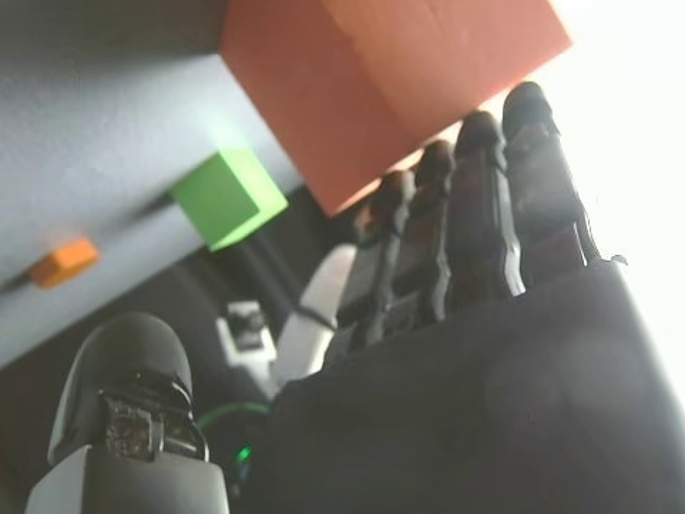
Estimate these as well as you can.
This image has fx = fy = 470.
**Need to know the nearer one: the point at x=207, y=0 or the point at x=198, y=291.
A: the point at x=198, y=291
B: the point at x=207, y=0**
B

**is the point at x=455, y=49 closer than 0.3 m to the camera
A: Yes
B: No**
A

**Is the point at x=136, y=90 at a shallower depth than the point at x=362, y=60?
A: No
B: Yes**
A

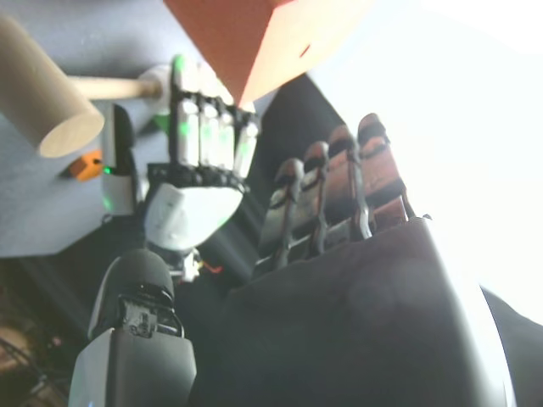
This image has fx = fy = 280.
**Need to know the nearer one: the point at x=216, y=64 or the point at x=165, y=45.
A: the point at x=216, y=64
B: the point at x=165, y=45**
A

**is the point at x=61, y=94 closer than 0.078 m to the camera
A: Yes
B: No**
B

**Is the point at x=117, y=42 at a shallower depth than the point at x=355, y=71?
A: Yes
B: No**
A

